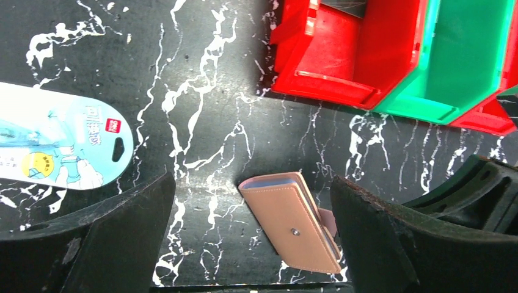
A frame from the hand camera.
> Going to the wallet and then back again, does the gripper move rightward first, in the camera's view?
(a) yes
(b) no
a
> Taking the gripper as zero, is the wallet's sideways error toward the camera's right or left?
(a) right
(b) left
a
